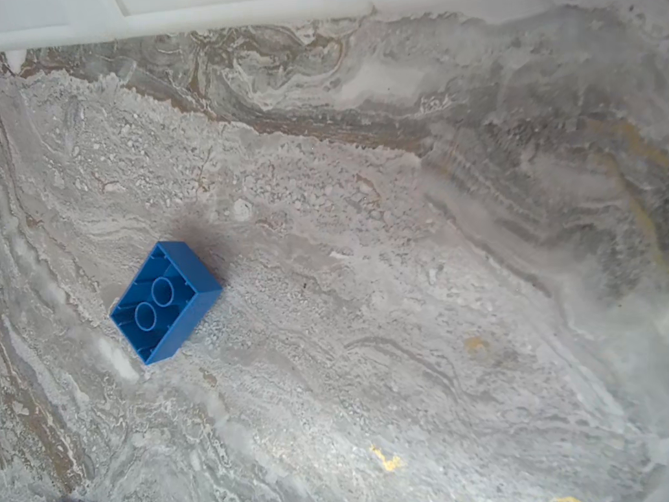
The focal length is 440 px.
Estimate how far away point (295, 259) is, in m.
0.20
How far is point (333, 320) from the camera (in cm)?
19.7
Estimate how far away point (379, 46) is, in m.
0.18
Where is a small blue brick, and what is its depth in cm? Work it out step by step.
Pixel: (170, 294)
Edges: (130, 345), (197, 257)
Size in the image = sqrt((197 - 130)^2 + (345 - 257)^2) = 111 px
True size: about 5.3 cm
Distance from the camera = focal length * true size / size in the image = 440 * 5.3 / 111 = 21.0 cm
